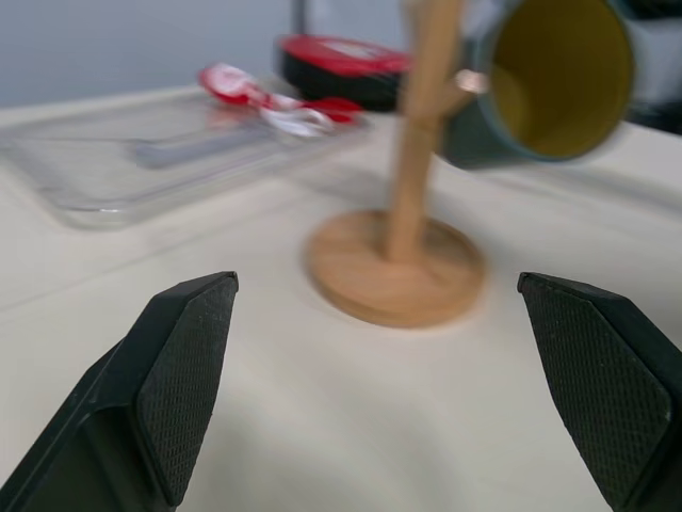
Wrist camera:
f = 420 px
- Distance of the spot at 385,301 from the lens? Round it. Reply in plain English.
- I'd estimate 26 cm.
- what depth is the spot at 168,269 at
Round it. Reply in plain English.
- I'd estimate 28 cm.
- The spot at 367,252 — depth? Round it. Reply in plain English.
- Approximately 30 cm.
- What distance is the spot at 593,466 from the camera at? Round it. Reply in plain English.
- Looks like 7 cm.
